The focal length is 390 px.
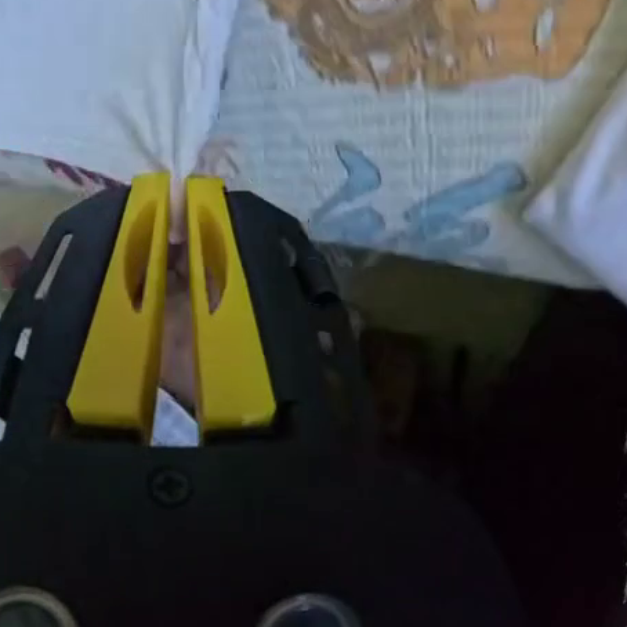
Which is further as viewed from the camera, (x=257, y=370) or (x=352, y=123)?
(x=352, y=123)

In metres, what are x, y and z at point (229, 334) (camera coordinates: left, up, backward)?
(0.016, -0.004, -0.076)

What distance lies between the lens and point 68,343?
0.212 feet

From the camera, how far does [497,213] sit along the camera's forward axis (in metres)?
0.219

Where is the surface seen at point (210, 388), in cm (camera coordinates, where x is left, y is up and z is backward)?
(1.7, -1.4, -6.9)

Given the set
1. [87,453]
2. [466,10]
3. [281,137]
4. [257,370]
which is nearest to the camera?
[87,453]

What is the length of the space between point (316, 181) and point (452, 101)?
0.317ft

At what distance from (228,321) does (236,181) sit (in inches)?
8.25

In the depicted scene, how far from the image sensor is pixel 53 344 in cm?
6.3

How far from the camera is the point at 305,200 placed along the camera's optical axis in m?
0.255

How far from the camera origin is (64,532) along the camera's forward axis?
43 millimetres

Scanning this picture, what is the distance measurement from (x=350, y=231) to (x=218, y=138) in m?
0.110

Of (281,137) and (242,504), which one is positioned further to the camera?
(281,137)

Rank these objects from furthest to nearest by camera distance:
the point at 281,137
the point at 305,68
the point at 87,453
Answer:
1. the point at 281,137
2. the point at 305,68
3. the point at 87,453

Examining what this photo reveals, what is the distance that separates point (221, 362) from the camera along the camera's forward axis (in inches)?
2.85

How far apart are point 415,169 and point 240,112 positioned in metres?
0.114

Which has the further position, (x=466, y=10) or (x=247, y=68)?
(x=247, y=68)

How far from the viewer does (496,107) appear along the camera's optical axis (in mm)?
177

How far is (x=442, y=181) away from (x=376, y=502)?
0.638ft

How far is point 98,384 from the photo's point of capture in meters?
0.063

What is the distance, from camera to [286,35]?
18.0cm

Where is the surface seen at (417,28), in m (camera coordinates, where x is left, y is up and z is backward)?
(-0.062, 0.131, -0.160)

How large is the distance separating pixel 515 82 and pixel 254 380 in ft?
0.621
